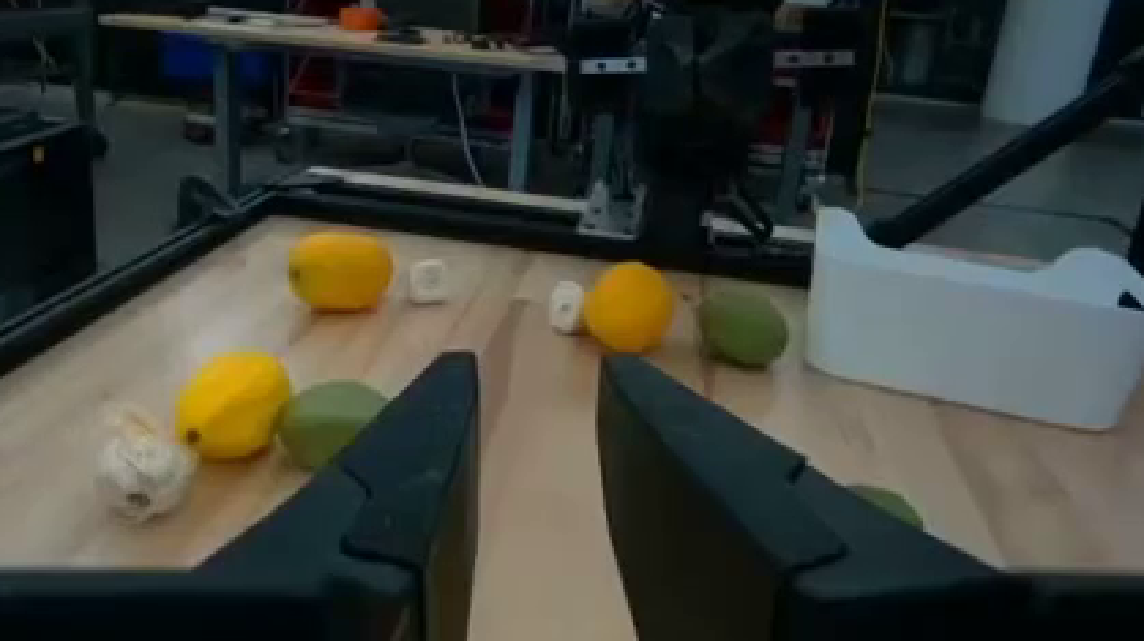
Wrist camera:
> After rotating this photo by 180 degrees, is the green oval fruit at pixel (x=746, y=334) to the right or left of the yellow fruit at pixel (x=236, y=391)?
Left
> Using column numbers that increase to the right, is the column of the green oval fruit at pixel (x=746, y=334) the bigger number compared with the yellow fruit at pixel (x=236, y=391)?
Yes
